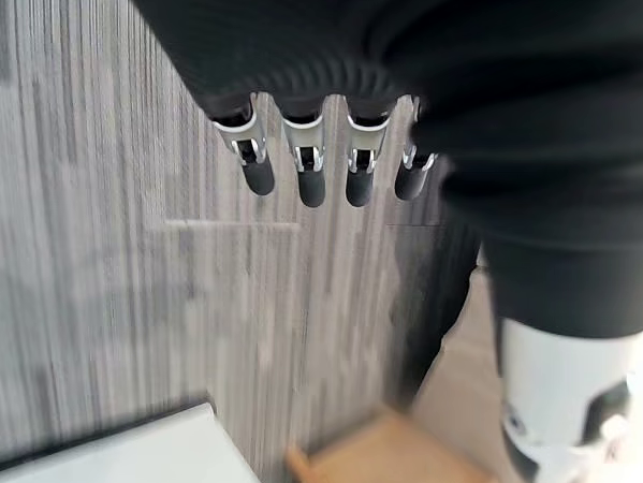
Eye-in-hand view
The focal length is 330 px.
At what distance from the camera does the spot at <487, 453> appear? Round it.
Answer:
83 centimetres
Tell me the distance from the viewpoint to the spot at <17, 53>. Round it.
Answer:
46 centimetres
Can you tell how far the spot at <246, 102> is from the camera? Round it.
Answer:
10 centimetres
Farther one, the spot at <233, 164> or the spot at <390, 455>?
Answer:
the spot at <390, 455>
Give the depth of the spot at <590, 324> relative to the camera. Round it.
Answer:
6 centimetres
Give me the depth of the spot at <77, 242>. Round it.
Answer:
53 centimetres
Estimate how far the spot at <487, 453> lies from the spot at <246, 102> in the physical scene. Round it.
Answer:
104 centimetres
